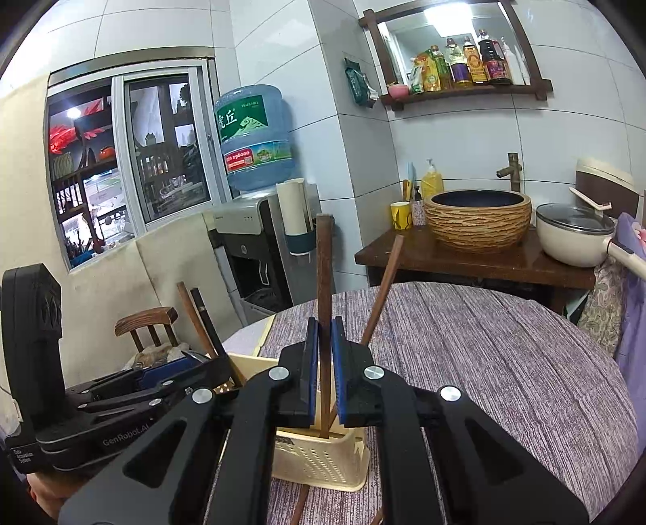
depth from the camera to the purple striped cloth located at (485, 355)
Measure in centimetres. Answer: ~30.6 cm
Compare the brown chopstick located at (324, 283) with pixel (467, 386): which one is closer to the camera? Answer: the brown chopstick located at (324, 283)
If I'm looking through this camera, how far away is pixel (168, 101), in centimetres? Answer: ~74.4 cm
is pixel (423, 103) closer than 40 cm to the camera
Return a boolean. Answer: false
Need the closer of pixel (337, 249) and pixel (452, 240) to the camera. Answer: pixel (452, 240)
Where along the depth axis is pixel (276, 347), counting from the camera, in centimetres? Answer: ~43.5 cm
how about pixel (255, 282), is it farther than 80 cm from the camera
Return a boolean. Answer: true
